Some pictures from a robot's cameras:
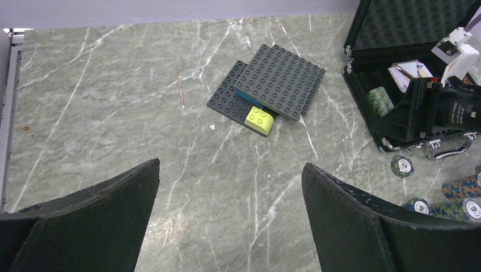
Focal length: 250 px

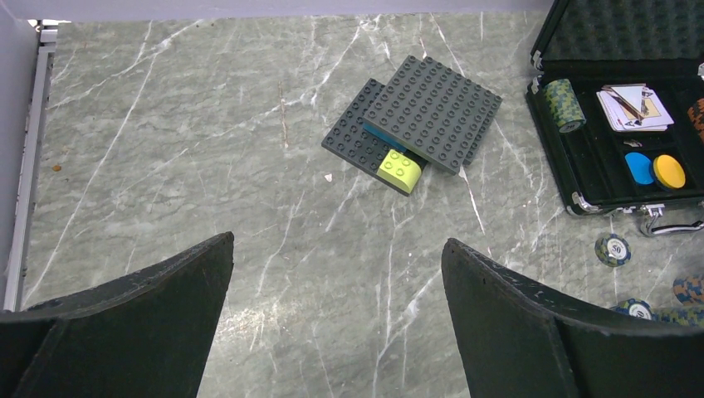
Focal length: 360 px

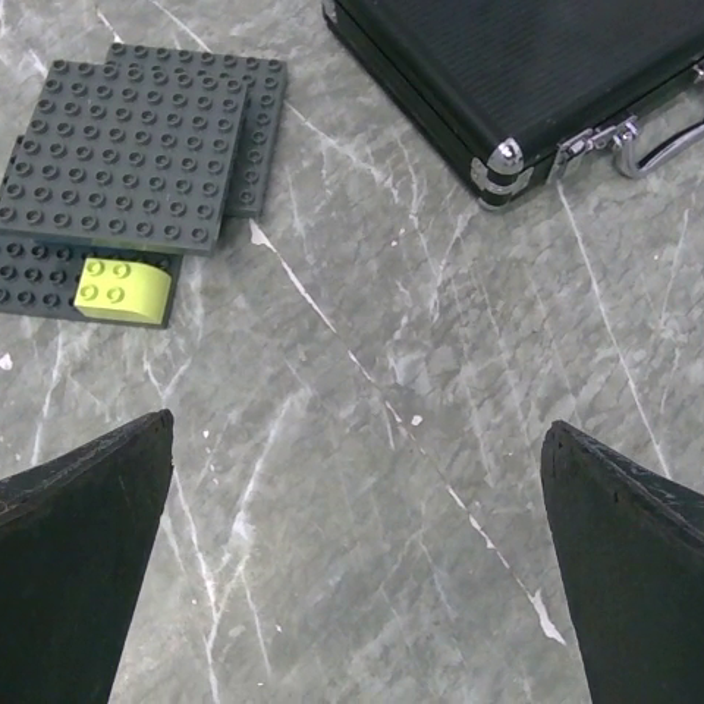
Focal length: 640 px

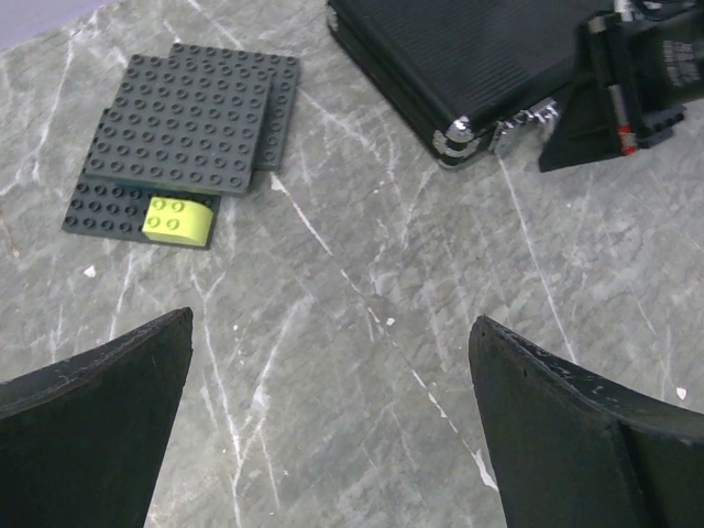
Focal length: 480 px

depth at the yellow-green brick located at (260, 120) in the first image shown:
44.0 centimetres
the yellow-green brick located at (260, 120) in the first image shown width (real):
4.9 centimetres
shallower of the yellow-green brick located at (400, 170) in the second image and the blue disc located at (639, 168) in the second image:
the yellow-green brick
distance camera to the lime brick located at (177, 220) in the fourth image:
38.9 centimetres
